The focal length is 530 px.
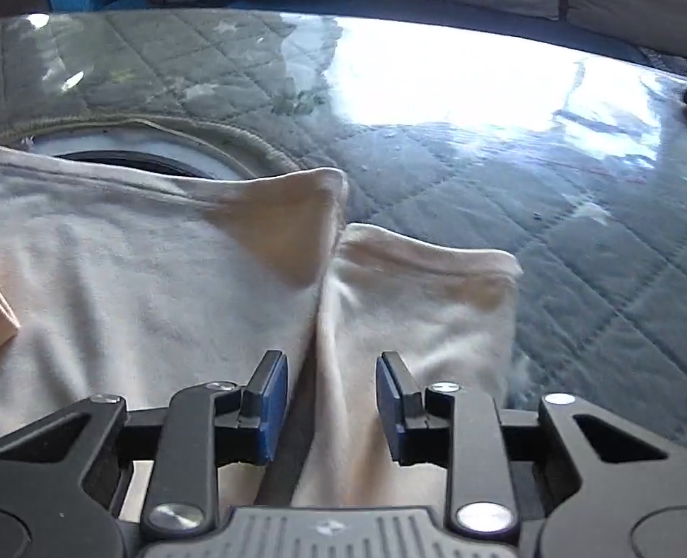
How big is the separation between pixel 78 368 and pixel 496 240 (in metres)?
0.189

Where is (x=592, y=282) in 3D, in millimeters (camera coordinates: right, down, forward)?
(114, 3, 222)

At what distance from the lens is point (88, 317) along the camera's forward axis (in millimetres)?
202

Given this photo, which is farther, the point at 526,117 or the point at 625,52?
the point at 625,52

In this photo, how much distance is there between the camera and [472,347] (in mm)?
179

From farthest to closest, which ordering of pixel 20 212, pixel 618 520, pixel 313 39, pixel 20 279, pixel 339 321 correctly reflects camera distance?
pixel 313 39 → pixel 20 212 → pixel 20 279 → pixel 339 321 → pixel 618 520

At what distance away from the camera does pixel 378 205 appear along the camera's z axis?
252mm

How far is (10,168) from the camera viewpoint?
0.877 ft

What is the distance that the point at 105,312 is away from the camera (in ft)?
0.670

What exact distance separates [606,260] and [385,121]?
15.1 cm

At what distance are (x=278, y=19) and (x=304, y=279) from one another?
1.013 ft

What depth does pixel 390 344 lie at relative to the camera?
0.584 feet

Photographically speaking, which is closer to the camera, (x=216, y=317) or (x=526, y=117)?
(x=216, y=317)

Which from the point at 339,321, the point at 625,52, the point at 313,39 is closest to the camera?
the point at 339,321

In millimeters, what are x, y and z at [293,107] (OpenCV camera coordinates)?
(-31, -106, 313)

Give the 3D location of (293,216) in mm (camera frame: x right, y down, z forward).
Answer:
(-22, -28, 231)

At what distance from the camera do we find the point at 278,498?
15.5 cm

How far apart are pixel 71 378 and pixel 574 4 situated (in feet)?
5.430

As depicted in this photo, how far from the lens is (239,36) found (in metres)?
0.390

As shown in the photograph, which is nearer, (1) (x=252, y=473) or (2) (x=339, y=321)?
(1) (x=252, y=473)

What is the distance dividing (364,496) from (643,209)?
219 millimetres

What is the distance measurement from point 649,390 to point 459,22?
132.1 centimetres

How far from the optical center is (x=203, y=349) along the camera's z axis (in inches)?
7.65
